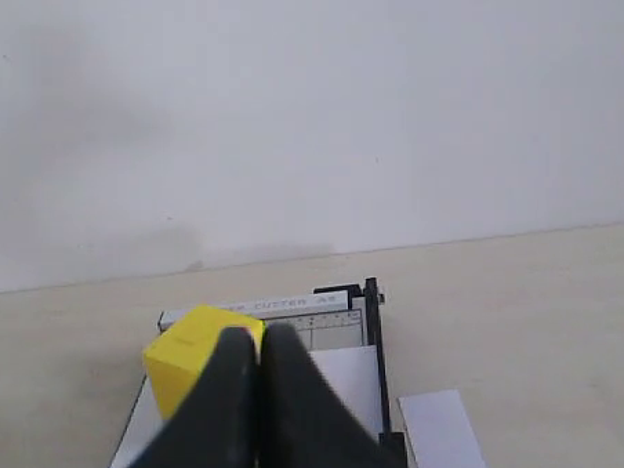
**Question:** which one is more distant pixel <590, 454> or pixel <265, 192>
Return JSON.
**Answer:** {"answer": "pixel <265, 192>"}

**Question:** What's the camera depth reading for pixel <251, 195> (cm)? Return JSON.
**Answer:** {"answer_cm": 68.4}

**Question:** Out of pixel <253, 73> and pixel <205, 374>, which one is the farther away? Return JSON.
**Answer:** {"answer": "pixel <253, 73>"}

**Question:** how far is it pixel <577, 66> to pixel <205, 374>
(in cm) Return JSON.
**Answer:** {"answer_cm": 59.3}

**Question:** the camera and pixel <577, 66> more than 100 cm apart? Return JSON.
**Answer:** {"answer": false}

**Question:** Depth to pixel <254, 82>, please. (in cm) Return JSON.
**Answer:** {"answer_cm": 62.5}

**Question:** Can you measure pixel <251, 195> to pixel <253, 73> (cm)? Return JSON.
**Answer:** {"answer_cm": 12.7}

